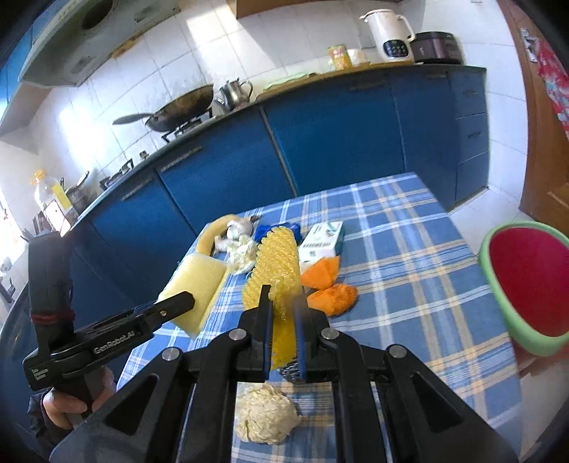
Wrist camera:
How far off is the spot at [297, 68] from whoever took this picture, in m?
~0.904 m.
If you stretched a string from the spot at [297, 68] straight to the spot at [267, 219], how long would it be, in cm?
~95.7 cm.
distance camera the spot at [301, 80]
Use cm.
~54.0 cm.
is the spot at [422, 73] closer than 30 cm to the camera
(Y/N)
N.
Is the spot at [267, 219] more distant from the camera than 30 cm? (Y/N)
Y.
